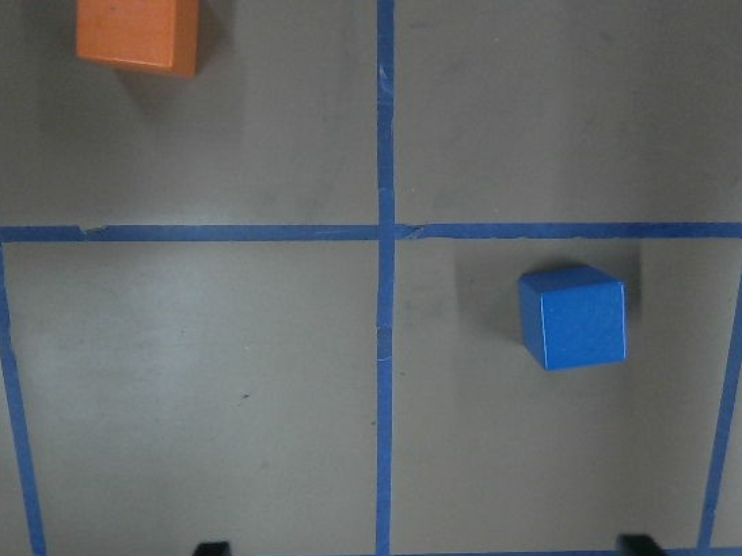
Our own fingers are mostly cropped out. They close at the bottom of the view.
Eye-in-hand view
Operator: What movement along the gripper's own three axes takes its tips to the blue block?
Robot: 10.3 centimetres right, then 4.5 centimetres up, then 20.9 centimetres forward
